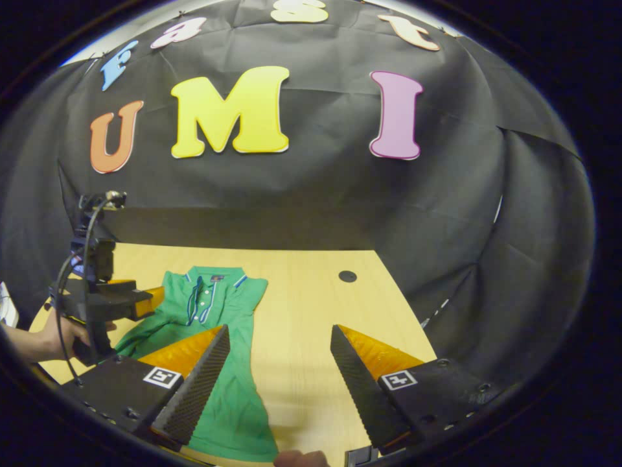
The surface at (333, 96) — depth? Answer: 42.2cm
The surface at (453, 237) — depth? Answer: 58.7cm
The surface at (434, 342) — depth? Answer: 72.3cm
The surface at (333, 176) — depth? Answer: 53.9cm
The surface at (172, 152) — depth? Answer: 46.4cm
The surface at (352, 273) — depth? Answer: 60.0cm
